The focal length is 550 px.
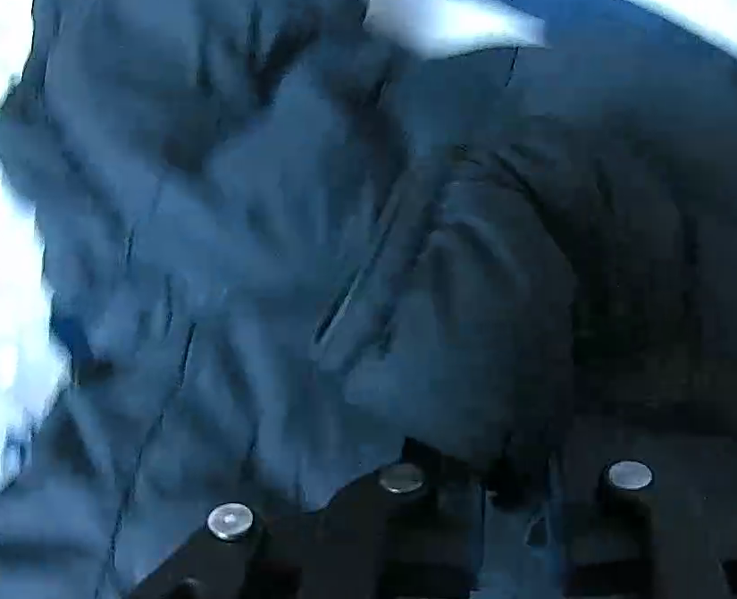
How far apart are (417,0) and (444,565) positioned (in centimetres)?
31.8

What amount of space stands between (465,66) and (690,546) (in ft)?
0.738

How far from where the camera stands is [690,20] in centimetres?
30.8

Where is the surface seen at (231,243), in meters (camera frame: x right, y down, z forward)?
(-0.044, -0.016, 0.170)

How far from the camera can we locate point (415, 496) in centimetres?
7.7

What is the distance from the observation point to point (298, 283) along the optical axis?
0.555 feet

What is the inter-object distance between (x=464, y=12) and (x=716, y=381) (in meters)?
0.253

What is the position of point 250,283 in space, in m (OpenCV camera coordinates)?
(-0.038, -0.004, 0.171)

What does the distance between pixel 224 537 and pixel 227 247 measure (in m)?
0.114

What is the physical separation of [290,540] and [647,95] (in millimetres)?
231

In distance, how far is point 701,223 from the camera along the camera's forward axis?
0.602 feet

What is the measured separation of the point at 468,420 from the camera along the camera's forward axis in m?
0.092

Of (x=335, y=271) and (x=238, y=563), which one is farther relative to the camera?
(x=335, y=271)

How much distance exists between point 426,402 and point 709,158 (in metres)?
0.185

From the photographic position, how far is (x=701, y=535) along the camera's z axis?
0.056 meters

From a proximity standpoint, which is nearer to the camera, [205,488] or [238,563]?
[238,563]

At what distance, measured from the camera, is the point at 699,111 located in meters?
0.205

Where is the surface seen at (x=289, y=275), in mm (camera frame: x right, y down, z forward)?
(-24, -7, 169)

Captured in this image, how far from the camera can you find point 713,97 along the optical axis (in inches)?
8.18

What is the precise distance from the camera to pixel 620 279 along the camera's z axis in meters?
0.157

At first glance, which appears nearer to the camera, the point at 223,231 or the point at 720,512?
the point at 720,512
